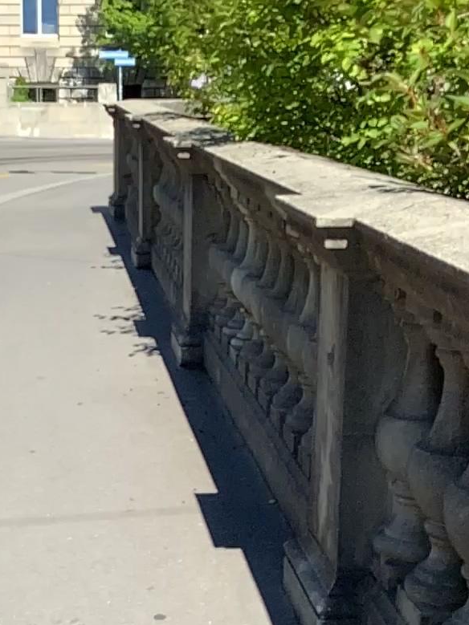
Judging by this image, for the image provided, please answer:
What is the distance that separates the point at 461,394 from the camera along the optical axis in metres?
2.66

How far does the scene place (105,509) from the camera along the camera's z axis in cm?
407

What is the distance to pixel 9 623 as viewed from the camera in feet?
10.4

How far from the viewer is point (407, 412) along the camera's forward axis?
115 inches

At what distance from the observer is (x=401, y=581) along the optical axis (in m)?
2.88

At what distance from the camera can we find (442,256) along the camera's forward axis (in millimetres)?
2228
